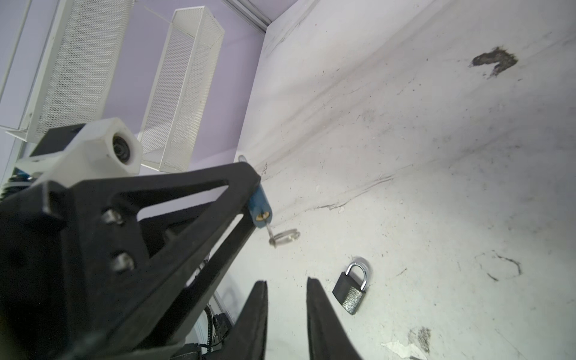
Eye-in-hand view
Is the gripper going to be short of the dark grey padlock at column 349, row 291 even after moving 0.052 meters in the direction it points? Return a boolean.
True
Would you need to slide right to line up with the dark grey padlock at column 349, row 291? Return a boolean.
True
